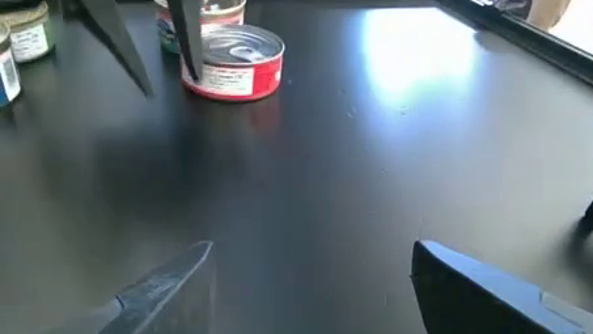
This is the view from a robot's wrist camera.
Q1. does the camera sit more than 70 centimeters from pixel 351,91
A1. Nope.

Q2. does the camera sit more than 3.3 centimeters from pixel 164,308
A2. Yep.

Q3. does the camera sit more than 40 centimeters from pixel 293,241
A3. Nope.

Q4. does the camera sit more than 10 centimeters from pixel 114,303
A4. Nope.

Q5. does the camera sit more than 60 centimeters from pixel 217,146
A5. Nope.

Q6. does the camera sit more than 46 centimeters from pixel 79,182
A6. Nope.

